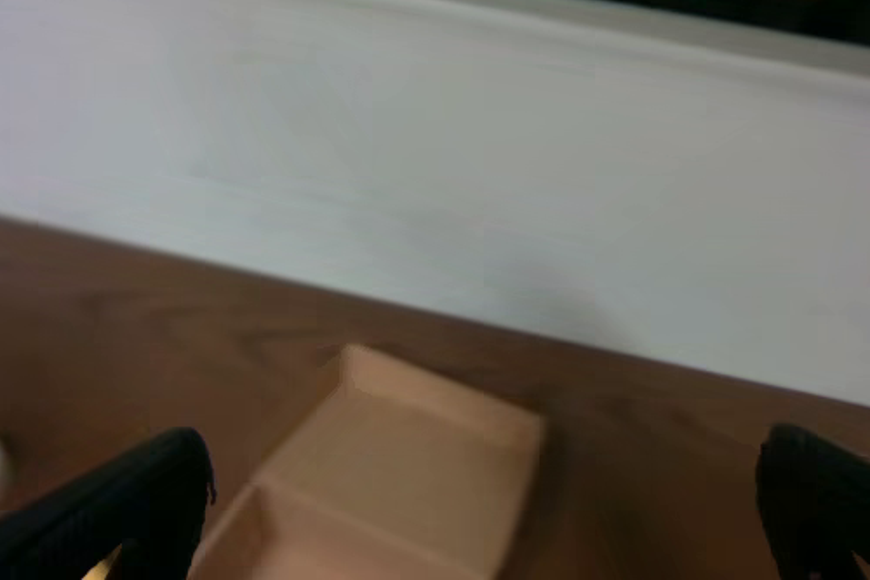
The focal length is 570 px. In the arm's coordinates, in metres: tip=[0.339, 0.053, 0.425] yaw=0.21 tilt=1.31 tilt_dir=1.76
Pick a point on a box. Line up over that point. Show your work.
Box: at (385, 493)
Where the gripper would land: below the picture
Gap right in the picture ≈ -0.043 m
Gap up in the picture ≈ 0.173 m
Picture right, in the arm's axes = (cos(yaw), sin(yaw)) = (cos(0.21), sin(0.21)) = (0.978, 0.208)
Picture up, in the arm's axes = (-sin(yaw), cos(yaw)) = (-0.208, 0.978)
Move = gap right * picture right + gap up * picture up = -0.043 * (0.978, 0.208) + 0.173 * (-0.208, 0.978) = (-0.078, 0.160) m
New position = tip + move = (0.339, 0.053) + (-0.078, 0.160) = (0.261, 0.213) m
Distance to move = sqrt((-0.078)^2 + 0.160^2) = 0.178 m
Already lined up (within 0.02 m)? 0.178 >= 0.02, so no
